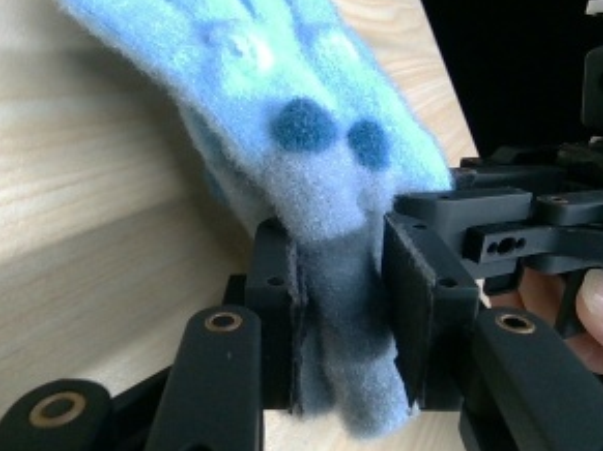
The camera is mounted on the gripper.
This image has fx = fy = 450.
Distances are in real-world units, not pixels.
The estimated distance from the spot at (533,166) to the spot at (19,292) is 17 centimeters.
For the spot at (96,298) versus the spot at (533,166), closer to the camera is the spot at (96,298).
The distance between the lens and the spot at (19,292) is 9 centimeters.
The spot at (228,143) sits 9 centimeters from the camera.
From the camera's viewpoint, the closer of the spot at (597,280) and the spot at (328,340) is the spot at (328,340).
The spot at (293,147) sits 9 centimeters from the camera.
